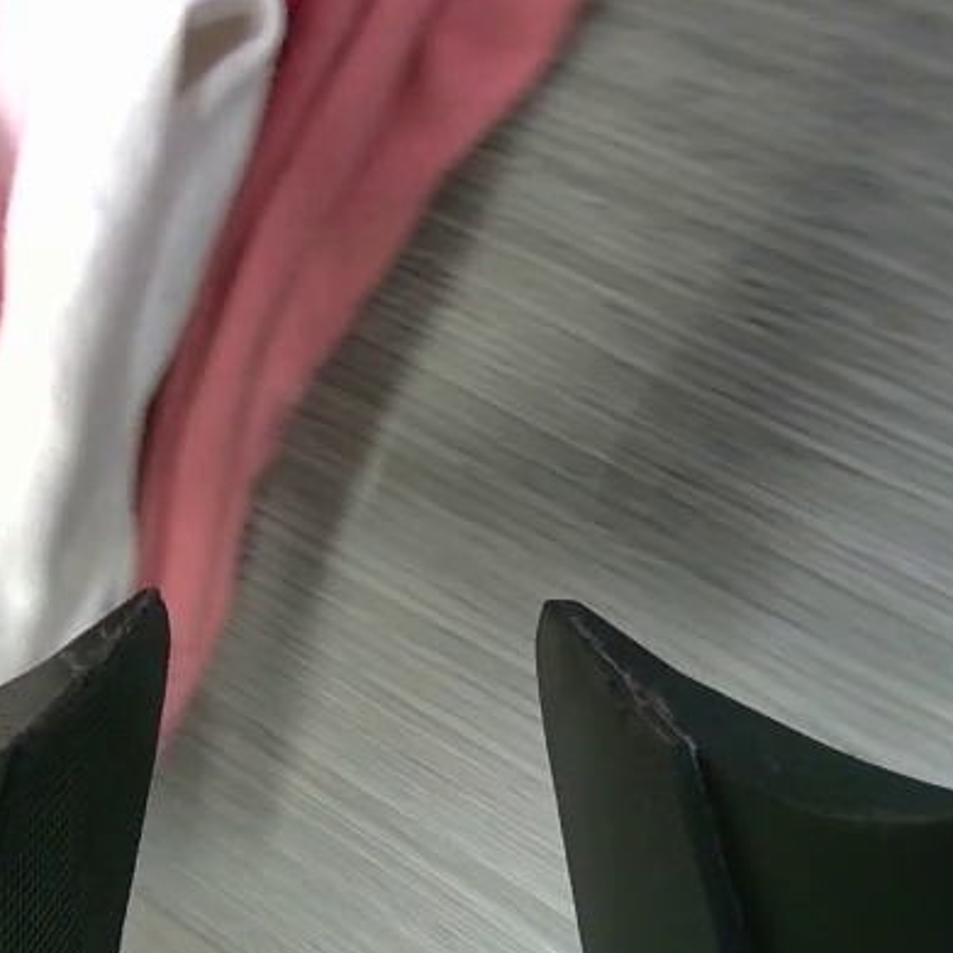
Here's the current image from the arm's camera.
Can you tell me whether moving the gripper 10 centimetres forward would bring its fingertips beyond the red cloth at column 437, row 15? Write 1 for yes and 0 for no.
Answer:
1
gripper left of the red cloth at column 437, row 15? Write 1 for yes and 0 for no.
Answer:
1
